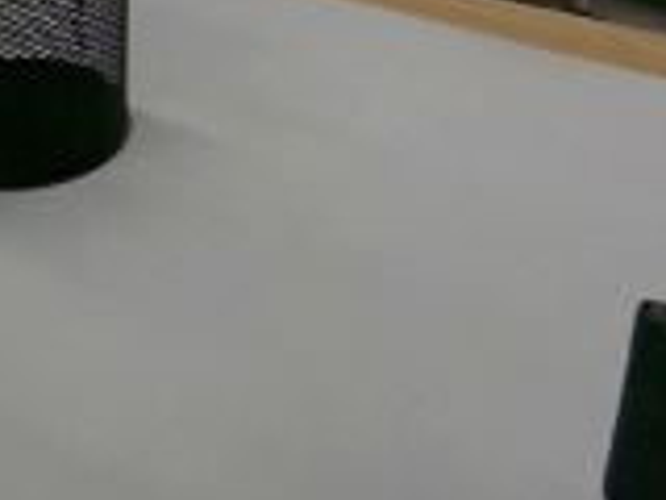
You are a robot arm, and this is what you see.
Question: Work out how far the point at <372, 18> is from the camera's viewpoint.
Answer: 16.5 inches

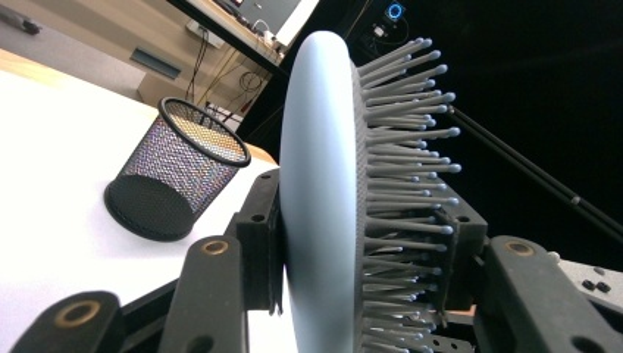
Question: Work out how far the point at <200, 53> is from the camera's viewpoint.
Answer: 57.8 inches

